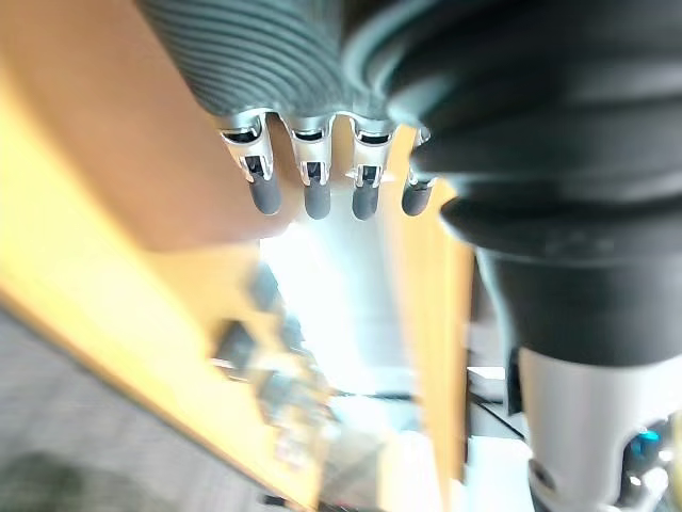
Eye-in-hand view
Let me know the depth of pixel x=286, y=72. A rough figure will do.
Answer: ~0.07 m
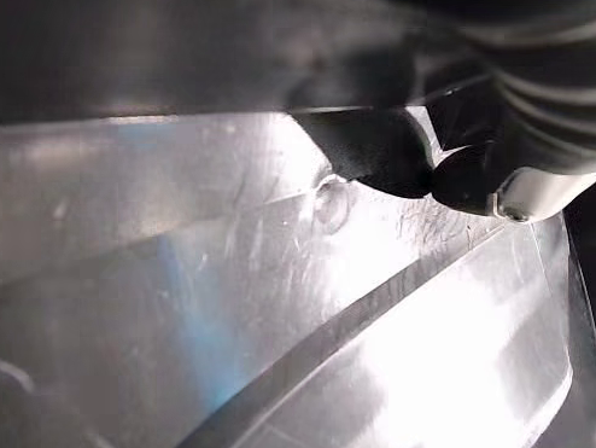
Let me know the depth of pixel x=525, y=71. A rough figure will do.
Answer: ~0.06 m
